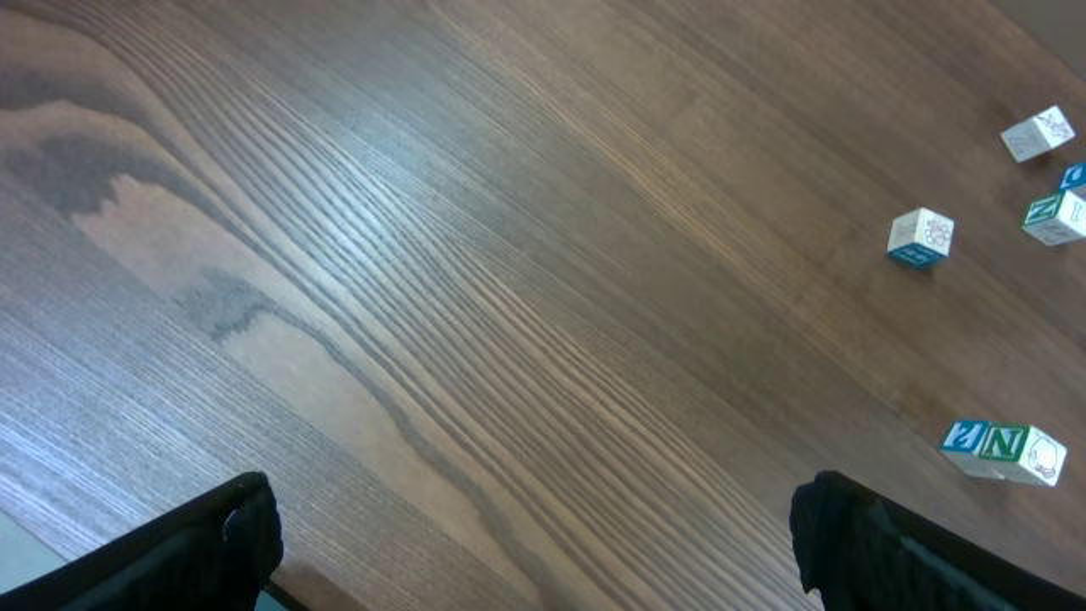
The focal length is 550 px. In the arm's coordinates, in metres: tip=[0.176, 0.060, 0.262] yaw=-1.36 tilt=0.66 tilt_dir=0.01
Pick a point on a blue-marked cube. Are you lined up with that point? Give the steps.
Blue-marked cube: at (962, 440)
Where the gripper would land if lowered straight down: (477, 433)
Offset right in the image ~ 0.358 m
Offset up in the image ~ -0.005 m
Image right, in the arm's axes = (cos(yaw), sin(yaw)) = (cos(-1.36), sin(-1.36)) = (0.209, -0.978)
Image up, in the arm's axes = (-sin(yaw), cos(yaw)) = (0.978, 0.209)
Move = offset right * image right + offset up * image up = 0.358 * (0.209, -0.978) + (-0.005) * (0.978, 0.209) = (0.070, -0.351) m
New position = tip + move = (0.176, 0.060) + (0.070, -0.351) = (0.246, -0.291) m
Length of the move = sqrt(0.070**2 + (-0.351)**2) = 0.358 m
Lined up (within 0.02 m)? 0.358 >= 0.02, so no
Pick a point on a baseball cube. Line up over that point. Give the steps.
Baseball cube: at (922, 231)
Where the gripper would land if lowered straight down: (477, 433)
Offset right in the image ~ 0.331 m
Offset up in the image ~ 0.150 m
Image right, in the arm's axes = (cos(yaw), sin(yaw)) = (cos(-1.36), sin(-1.36)) = (0.209, -0.978)
Image up, in the arm's axes = (-sin(yaw), cos(yaw)) = (0.978, 0.209)
Move = offset right * image right + offset up * image up = 0.331 * (0.209, -0.978) + 0.150 * (0.978, 0.209) = (0.216, -0.292) m
New position = tip + move = (0.176, 0.060) + (0.216, -0.292) = (0.392, -0.232) m
Length of the move = sqrt(0.216**2 + (-0.292)**2) = 0.363 m
Lined up to begin with (within 0.02 m)? 0.363 >= 0.02, so no
